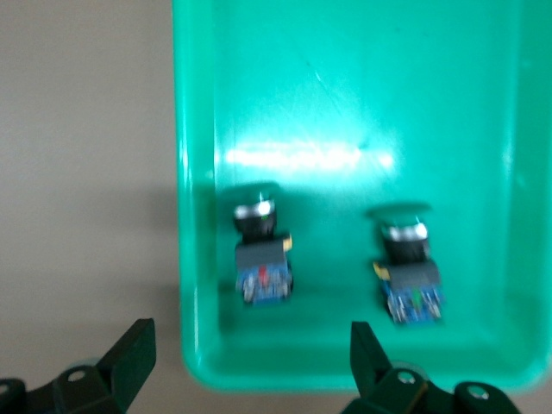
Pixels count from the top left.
Operator: Checking alignment with the green tray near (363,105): does the arm go left or right?
Robot: Right.
Operator: How deep is the green tray relative to the fingertips, in the gripper's pointing direction? Answer in cm.
Robot: 8.5 centimetres.
